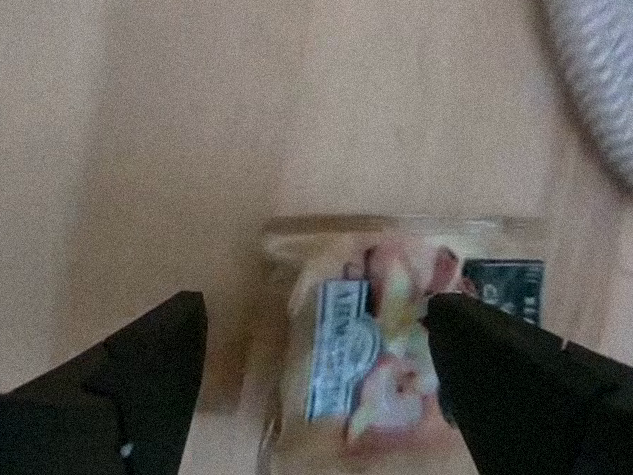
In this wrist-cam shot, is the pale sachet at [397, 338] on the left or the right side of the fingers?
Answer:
right
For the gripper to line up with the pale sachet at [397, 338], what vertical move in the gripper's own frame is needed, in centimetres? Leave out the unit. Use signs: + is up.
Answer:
-1.1
